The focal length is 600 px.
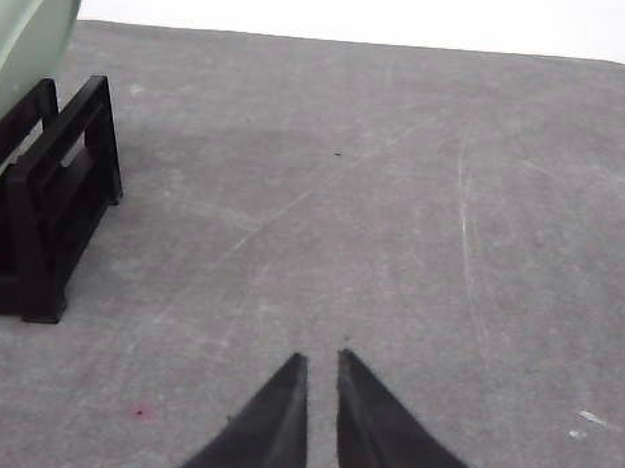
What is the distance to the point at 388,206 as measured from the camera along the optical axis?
397 millimetres

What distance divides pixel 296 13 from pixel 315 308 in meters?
0.473

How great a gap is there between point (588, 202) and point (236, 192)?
9.71 inches

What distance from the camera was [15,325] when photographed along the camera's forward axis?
28.2 cm

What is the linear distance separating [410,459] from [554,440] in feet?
0.647

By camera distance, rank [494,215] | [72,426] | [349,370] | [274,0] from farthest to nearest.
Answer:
[274,0] → [494,215] → [72,426] → [349,370]

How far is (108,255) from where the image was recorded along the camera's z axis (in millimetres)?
332

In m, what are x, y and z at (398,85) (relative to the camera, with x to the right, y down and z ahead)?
(0.085, -0.147, 0.589)

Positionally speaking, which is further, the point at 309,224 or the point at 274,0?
the point at 274,0

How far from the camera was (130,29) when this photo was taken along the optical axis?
660 mm

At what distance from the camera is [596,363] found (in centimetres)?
28.9

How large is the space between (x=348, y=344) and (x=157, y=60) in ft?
1.353

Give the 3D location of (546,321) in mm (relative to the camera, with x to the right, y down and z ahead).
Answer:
(122, 46, 312)

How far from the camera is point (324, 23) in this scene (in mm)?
688

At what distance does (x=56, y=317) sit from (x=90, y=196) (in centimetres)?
8.5

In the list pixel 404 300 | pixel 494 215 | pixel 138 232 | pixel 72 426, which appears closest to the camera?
pixel 72 426

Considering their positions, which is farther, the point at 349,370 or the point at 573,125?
the point at 573,125

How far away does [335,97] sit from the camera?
54.9cm

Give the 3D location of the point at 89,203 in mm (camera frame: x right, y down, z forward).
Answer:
(-125, -17, 341)

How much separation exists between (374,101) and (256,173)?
0.180m

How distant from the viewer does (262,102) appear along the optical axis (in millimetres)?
526

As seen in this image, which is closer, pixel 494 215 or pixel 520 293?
pixel 520 293

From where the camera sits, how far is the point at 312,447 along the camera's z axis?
24.0 centimetres
